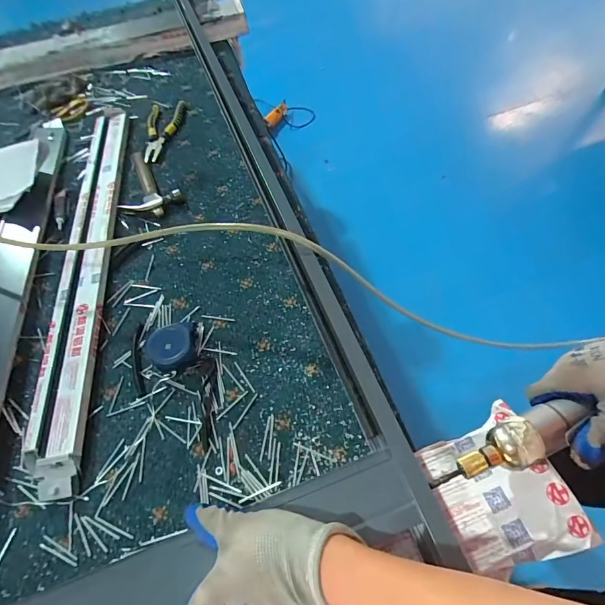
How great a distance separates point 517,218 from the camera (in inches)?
69.49

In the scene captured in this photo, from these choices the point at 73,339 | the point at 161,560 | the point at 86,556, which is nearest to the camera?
the point at 161,560

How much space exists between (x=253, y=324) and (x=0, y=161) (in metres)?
0.53

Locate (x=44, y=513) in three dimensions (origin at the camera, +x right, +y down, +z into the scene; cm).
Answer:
(-29.7, 24.3, 44.7)

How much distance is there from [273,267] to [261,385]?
7.65 inches

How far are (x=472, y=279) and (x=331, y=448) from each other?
5.337 feet

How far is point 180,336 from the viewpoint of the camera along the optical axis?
0.51 meters

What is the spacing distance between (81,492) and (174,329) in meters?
0.21

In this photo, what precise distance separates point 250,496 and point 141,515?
125 millimetres

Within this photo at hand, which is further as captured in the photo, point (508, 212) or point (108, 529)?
point (508, 212)

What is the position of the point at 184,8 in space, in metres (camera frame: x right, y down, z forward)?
(-0.283, -0.703, 0.929)

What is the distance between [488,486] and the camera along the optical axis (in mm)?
380

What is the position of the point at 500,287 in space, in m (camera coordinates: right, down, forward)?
(0.928, -0.070, 1.819)

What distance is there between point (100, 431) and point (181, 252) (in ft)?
0.96

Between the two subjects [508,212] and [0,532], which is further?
[508,212]

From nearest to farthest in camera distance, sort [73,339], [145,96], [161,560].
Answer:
[161,560] < [73,339] < [145,96]

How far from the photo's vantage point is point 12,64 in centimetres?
89.2

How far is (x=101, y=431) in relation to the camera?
494mm

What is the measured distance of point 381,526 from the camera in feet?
1.06

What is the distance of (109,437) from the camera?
1.607 feet

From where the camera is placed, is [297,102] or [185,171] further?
[297,102]

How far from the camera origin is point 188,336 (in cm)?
51.3

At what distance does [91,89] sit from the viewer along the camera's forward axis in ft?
2.93
